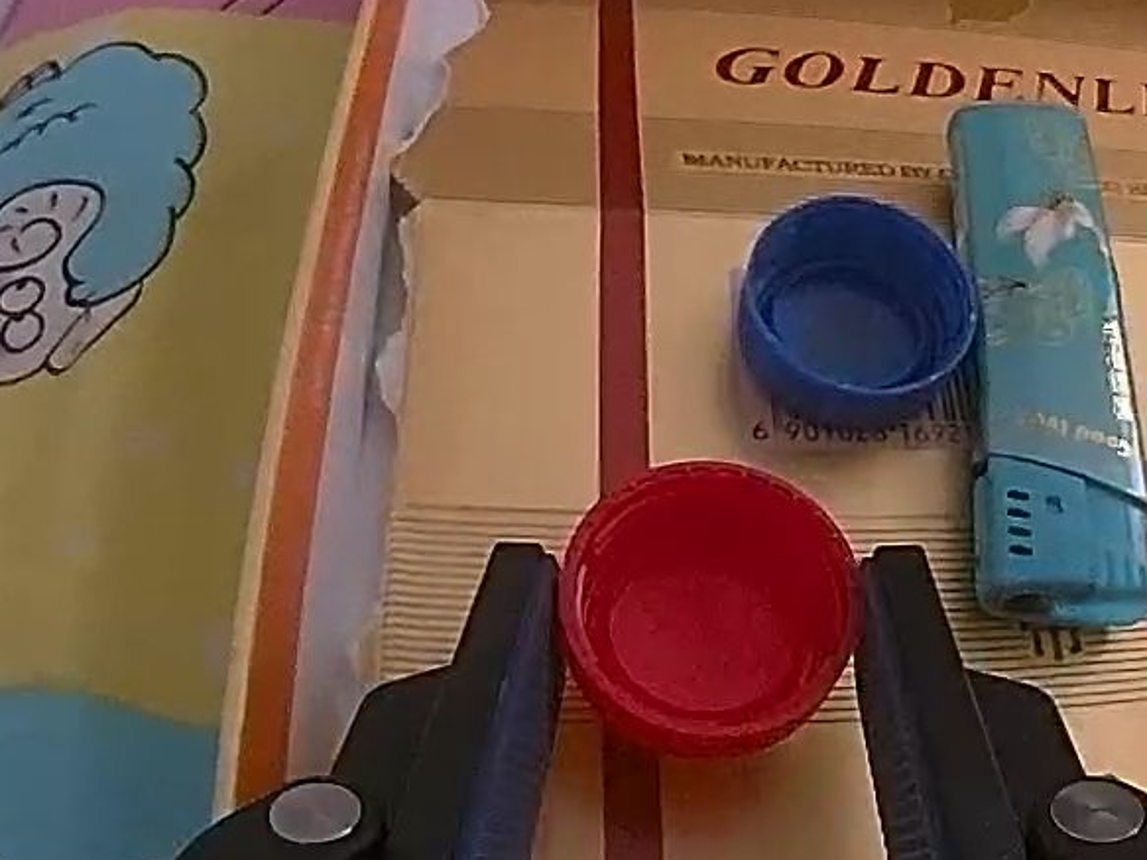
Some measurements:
Query: With the red bottle cap near (713, 632) as the goal, is the required motion of the teal lighter to the left or to the right in the image?
Options: left | right
Result: left
Query: The blue cap near (854, 302) is the destination. Which way should the teal lighter be pushed: left or right?
Options: left | right
Result: left
Query: Is the blue cap near (854, 302) wider than 7 cm in width?
Options: No | Yes
Result: No
Query: For reaching the red bottle cap near (713, 632), does the teal lighter go up or down in the picture?
Options: down | up
Result: down
Query: Tell me if the blue cap near (854, 302) is up or down from the red bottle cap near (713, 632) in this photo.
Options: up | down
Result: up
